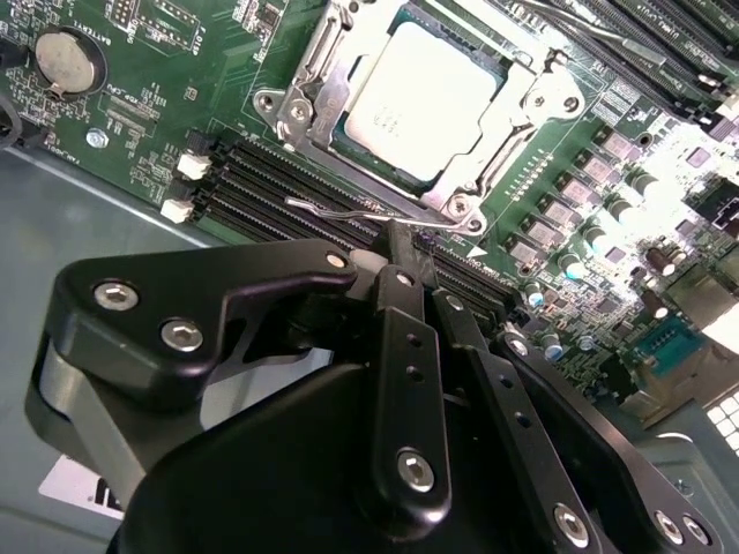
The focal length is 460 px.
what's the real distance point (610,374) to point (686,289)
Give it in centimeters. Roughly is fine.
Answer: 5 cm
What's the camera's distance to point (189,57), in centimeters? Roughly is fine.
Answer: 16 cm
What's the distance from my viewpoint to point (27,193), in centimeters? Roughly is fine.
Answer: 16 cm
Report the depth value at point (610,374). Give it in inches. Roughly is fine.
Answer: 9 in
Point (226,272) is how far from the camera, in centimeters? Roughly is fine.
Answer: 9 cm
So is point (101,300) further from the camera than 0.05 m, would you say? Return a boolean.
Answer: true
